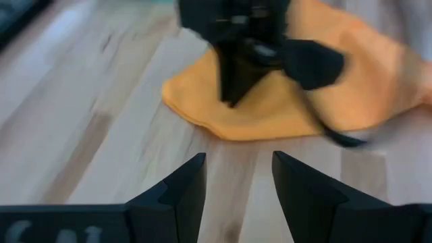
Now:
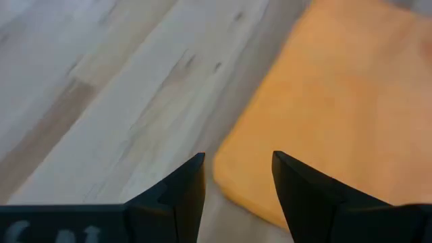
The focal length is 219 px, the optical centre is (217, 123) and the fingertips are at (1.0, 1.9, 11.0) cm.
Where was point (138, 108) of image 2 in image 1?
[145, 126]
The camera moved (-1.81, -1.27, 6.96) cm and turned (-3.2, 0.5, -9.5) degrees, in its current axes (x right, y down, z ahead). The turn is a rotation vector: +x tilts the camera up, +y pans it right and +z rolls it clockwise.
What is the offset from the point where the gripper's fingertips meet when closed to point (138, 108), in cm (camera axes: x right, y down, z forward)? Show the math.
Match in image 1: (145, 126)
Lens distortion: small
Without the rotation = (145, 126) rotated by (3.2, -0.5, 9.5) degrees = (144, 102)
Parallax in x = 144 − 138 = 6 px, too small to triangulate
Depth ≈ 18.9 cm
Right of the camera = (x − centre x) × depth / focal length = (138 − 217) × 18.9 / 219 = -6.8 cm
Down from the camera = (y − centre y) × depth / focal length = (108 − 123) × 18.9 / 219 = -1.3 cm
Offset = (right, down, depth) − fingertips = (-6.8, -1.3, 18.9) − (1.0, 1.9, 11.0) = (-7.8, -3.2, 7.9) cm
Between the fingers? no
